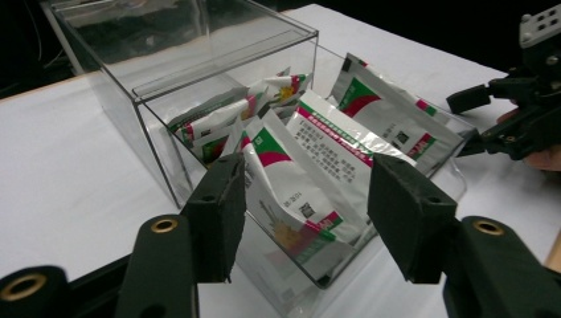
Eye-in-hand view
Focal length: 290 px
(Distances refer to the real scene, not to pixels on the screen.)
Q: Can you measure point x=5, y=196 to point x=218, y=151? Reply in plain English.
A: My estimate is 20.0 cm.
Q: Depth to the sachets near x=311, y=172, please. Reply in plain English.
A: 15.0 cm from the camera.
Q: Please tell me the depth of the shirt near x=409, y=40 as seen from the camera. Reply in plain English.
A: I can't see the shirt here.
